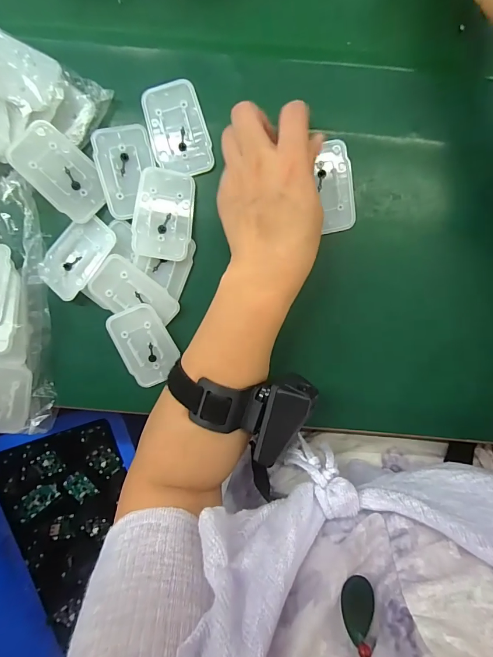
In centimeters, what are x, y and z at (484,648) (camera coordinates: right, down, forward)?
(11.0, 14.8, 16.7)

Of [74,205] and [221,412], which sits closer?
[221,412]

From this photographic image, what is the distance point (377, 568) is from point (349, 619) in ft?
0.121

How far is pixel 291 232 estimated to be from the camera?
9.27 inches

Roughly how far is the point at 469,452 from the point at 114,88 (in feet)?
1.496

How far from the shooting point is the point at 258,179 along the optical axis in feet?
0.781

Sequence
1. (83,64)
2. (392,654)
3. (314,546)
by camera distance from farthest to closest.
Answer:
(83,64)
(314,546)
(392,654)

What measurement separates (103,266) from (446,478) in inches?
11.98

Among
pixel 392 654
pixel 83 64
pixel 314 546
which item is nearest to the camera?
pixel 392 654

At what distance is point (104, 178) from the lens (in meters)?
0.282

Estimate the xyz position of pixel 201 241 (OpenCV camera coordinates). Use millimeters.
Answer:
(-37, -72, 299)

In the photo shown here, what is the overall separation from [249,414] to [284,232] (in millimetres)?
134

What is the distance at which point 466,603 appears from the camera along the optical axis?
17.8cm

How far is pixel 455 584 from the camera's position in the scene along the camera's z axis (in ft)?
0.601

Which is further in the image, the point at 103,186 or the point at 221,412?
the point at 103,186

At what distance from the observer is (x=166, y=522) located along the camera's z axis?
24.2 centimetres

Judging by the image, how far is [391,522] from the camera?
0.748 ft

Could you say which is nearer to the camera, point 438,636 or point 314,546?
point 438,636

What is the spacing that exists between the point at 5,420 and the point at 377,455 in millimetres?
331

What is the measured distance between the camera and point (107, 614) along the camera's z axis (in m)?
0.193

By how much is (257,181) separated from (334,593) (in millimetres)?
245

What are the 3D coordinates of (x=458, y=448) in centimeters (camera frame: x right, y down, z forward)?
(21.4, 12.1, 36.4)

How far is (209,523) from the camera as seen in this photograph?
0.736ft
